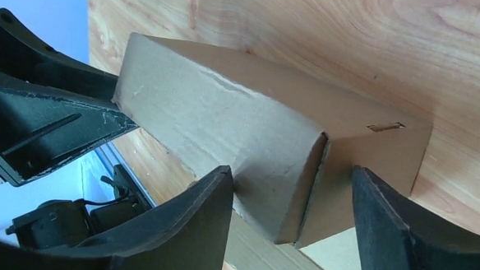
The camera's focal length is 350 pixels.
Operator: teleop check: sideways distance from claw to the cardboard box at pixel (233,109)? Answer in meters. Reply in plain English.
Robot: The left-right offset of the cardboard box at pixel (233,109) with respect to the end effector is 0.020 m left.
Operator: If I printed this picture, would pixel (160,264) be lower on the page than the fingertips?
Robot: Yes.
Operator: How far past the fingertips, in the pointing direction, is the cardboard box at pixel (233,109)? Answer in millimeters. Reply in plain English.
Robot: In the pointing direction, the distance still to close between the jaws and the cardboard box at pixel (233,109) is 27 mm.
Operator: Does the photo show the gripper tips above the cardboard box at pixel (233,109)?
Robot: No.
